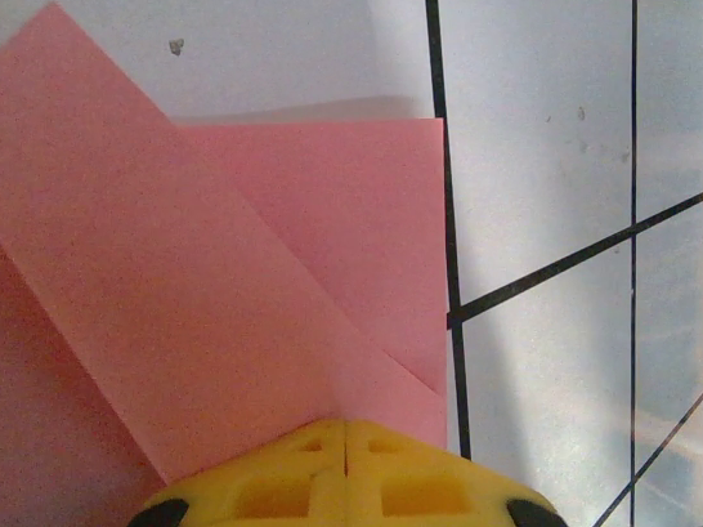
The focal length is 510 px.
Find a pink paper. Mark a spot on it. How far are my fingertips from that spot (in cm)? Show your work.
Where the fingertips would meet: pixel (338, 445), depth ≈ 9.4 cm
Pink paper: pixel (218, 347), depth ≈ 7.5 cm
Forward = object depth - fingertip depth = 7.5 - 9.4 = -1.9 cm
Right of the fingertips ≈ -1.8 cm
Down from the fingertips ≈ -2.1 cm
Straight-line distance = sqrt(forward^2 + right^2 + down^2) = sqrt((-1.9)^2 + (-1.8)^2 + (-2.1)^2) = 3.4 cm
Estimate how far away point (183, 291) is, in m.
0.07
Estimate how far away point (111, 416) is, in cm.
6.7
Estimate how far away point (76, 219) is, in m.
0.06
